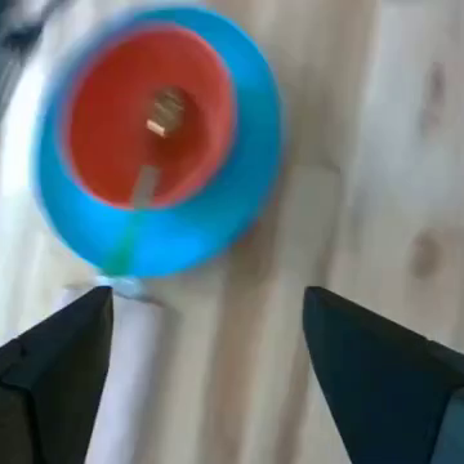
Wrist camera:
Q: gripper to the gold spoon at column 166, row 110 move?? left right up down fwd back
[mm] A rough figure will do.
A: 22 left, 34 up and 287 forward
